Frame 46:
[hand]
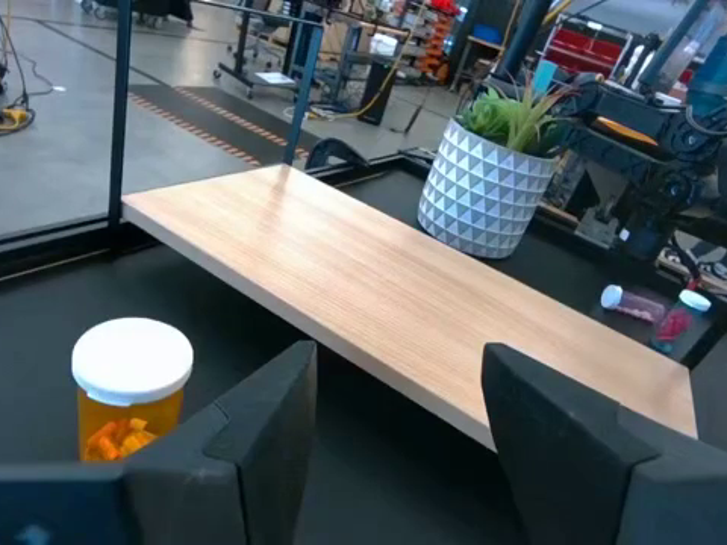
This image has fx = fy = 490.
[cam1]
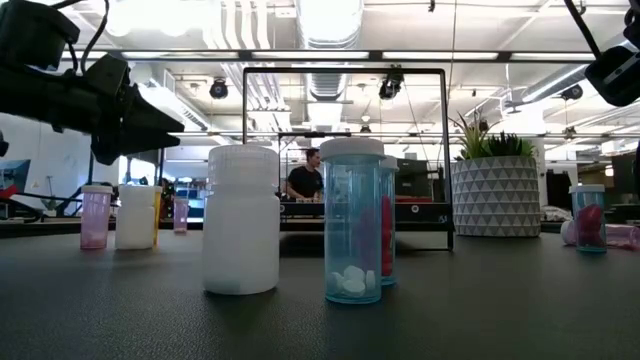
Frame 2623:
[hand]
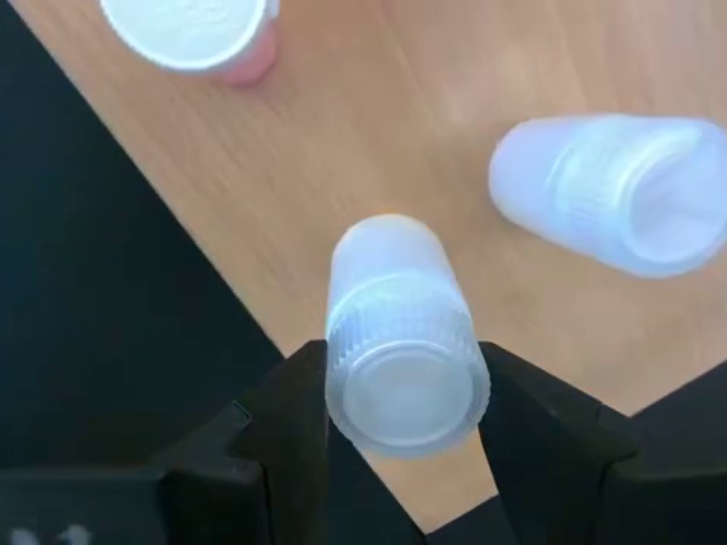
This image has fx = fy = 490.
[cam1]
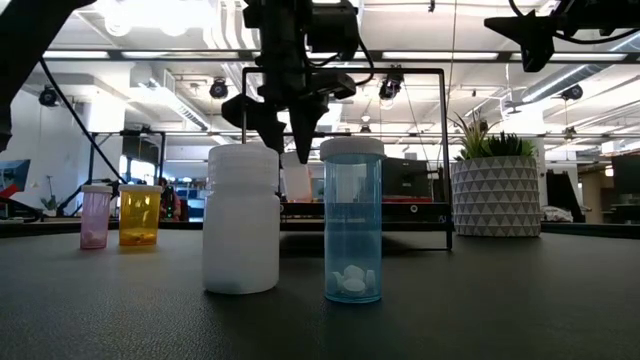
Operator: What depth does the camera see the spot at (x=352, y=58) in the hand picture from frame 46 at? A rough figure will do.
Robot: Around 2258 mm
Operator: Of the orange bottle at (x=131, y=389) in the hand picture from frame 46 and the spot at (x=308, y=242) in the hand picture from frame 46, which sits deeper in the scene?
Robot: The spot at (x=308, y=242) in the hand picture from frame 46
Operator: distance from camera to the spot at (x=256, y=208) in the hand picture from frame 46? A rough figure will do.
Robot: Around 400 mm
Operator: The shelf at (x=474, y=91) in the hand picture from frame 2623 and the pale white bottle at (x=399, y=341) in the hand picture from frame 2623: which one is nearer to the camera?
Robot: The pale white bottle
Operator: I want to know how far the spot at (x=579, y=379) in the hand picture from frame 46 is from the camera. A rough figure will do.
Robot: Around 329 mm
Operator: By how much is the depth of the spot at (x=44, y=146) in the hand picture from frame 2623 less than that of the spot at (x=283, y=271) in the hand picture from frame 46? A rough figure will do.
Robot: 188 mm
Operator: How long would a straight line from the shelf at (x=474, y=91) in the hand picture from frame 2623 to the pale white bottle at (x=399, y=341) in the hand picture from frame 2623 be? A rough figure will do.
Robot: Around 96 mm
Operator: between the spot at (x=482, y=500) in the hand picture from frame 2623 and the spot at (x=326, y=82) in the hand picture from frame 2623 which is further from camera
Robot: The spot at (x=482, y=500) in the hand picture from frame 2623
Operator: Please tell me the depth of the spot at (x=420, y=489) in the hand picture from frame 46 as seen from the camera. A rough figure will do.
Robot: Around 289 mm
